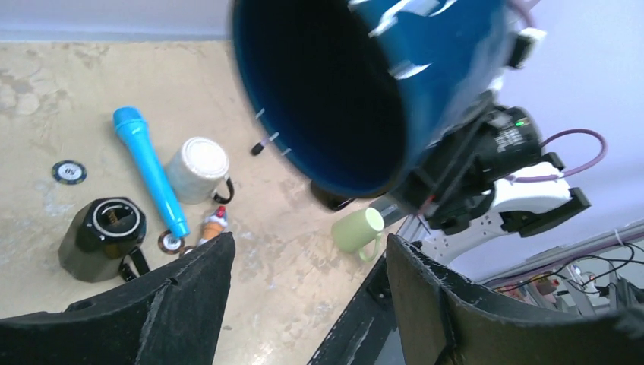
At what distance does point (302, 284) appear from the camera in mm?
638

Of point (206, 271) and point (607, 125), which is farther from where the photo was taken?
point (607, 125)

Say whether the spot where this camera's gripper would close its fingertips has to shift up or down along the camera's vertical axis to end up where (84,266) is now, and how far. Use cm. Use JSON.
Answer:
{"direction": "down", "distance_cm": 7.2}

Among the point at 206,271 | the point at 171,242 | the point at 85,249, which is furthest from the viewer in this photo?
the point at 171,242

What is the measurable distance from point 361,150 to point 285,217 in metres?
0.560

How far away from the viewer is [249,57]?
132 millimetres

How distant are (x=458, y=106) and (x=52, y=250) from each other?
0.506 metres

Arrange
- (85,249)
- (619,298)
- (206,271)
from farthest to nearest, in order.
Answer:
1. (619,298)
2. (85,249)
3. (206,271)

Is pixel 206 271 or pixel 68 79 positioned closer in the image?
pixel 206 271

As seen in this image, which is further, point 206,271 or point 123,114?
point 123,114

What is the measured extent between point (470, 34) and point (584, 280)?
1.046m

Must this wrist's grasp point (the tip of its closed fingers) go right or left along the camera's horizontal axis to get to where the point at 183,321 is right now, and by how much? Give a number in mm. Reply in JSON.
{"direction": "left", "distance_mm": 33}

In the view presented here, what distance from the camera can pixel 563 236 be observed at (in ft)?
2.778

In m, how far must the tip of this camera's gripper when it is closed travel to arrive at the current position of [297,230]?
0.555

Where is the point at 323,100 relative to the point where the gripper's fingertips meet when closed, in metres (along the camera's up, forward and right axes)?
(0.065, 0.009, 0.006)

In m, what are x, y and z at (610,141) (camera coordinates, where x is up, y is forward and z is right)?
(0.100, 0.729, 0.640)

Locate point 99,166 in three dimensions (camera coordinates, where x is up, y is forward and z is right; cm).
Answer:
(3.0, 49.7, -35.1)

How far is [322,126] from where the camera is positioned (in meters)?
0.156

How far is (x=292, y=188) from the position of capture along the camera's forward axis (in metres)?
0.752

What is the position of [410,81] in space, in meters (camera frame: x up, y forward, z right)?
(0.027, 0.085, 0.022)

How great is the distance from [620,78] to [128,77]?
0.999m

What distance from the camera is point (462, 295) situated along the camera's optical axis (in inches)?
3.08

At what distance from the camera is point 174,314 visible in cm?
8.6

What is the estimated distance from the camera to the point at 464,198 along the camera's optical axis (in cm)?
32.5

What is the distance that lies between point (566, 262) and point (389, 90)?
95.4 cm

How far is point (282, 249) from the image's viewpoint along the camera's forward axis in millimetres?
647

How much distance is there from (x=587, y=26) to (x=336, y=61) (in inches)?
31.69
